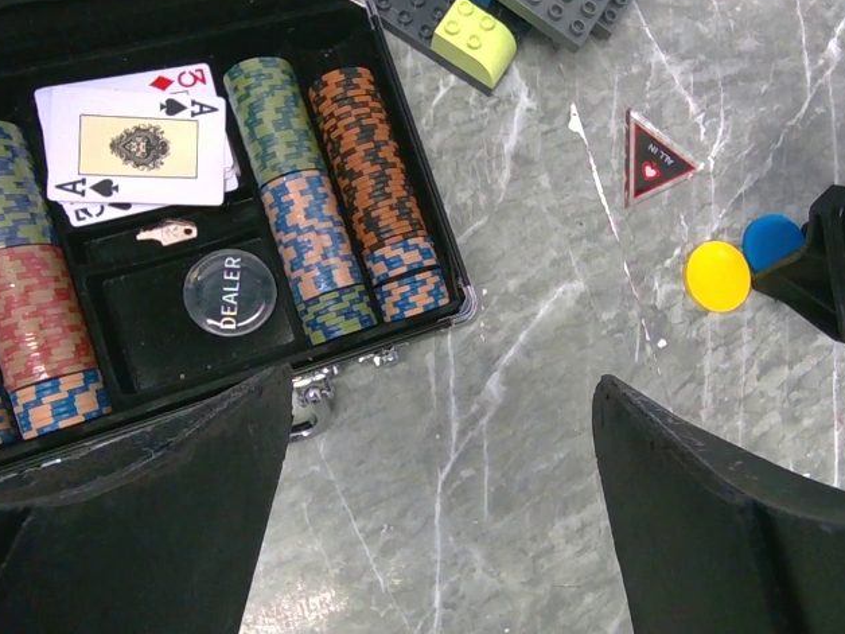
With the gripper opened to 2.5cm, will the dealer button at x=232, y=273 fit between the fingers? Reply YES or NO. NO
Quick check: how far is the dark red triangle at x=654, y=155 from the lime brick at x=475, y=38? Straight line: 14.8cm.
